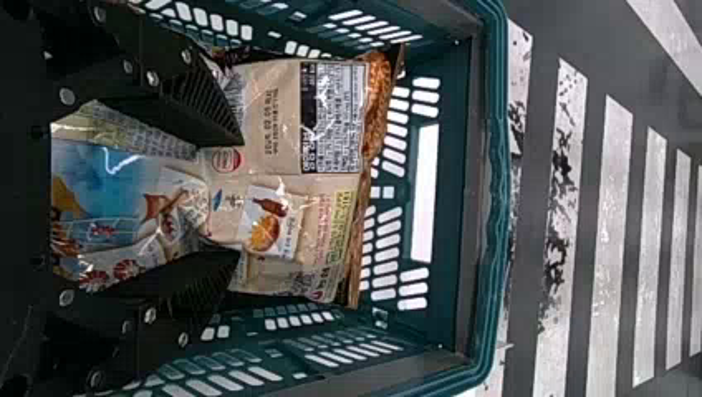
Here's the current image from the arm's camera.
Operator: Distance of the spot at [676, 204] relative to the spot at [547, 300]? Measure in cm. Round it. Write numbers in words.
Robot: two hundred seventy-seven centimetres
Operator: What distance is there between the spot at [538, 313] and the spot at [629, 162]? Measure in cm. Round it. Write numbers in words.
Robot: one hundred seventy-three centimetres
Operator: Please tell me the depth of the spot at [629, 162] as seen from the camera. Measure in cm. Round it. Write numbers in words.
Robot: two hundred eighty-nine centimetres
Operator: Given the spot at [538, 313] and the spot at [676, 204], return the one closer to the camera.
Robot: the spot at [538, 313]
